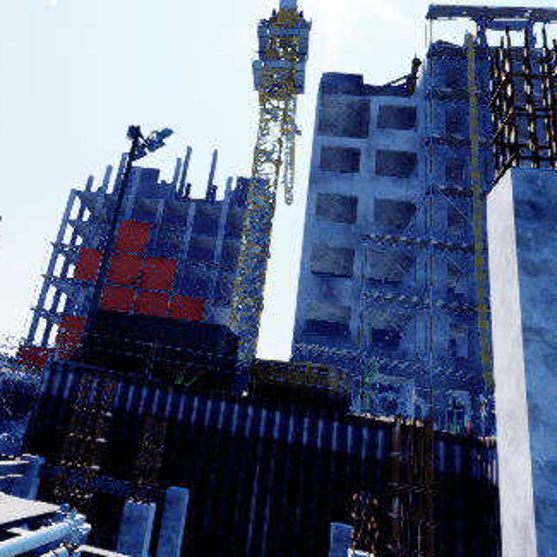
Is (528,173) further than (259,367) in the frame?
No

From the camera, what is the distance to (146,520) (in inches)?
521

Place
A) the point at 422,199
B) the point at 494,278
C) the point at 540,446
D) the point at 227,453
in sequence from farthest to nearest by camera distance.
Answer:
1. the point at 422,199
2. the point at 227,453
3. the point at 494,278
4. the point at 540,446

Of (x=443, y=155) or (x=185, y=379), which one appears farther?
(x=443, y=155)

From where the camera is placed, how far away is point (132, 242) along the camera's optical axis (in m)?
62.9

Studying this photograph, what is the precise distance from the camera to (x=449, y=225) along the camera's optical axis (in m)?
44.9

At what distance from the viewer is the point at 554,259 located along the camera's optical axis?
14.3 ft

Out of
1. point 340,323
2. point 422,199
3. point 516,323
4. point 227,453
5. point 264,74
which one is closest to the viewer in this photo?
point 516,323

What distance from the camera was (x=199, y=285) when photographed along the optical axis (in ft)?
223

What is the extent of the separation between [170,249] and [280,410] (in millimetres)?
50636

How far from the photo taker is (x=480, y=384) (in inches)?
1462

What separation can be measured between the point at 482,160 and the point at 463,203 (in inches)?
148

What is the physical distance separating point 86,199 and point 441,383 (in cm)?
5023

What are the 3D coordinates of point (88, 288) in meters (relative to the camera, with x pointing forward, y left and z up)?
(64.29, 22.90, -1.15)

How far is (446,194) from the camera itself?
131ft

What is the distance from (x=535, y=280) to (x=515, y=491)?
1414 millimetres

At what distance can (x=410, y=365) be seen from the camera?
3641cm

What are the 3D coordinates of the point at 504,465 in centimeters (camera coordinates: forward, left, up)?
(446, -154, -125)

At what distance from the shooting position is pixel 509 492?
4.35 metres

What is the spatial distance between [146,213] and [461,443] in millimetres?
56515

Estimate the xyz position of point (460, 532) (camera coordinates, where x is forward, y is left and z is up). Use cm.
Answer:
(2025, -548, -772)

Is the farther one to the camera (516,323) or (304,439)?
(304,439)

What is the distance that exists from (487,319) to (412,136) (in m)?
14.4
